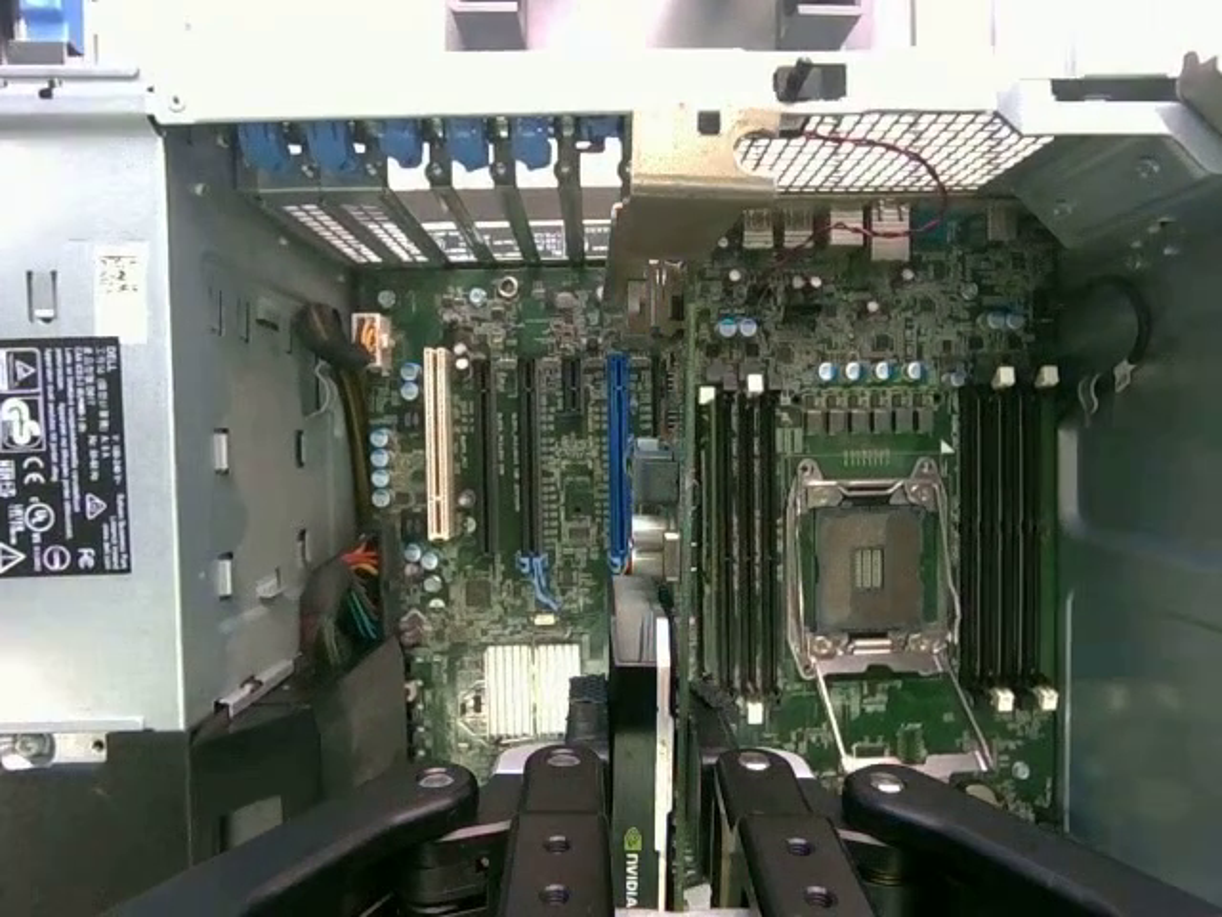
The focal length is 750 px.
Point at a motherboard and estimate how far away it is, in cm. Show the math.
Location: (774, 463)
Endpoints: (384, 588), (1052, 514)
Size in the image = sqrt((1052 - 384)^2 + (588 - 514)^2) = 672 px
Actual size ≈ 31.1 cm
Distance from the camera = focal length * actual size / size in the image = 750 * 31.1 / 672 = 34.7 cm
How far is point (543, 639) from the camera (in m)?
0.349
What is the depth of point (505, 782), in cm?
10.6
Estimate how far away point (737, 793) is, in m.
0.098
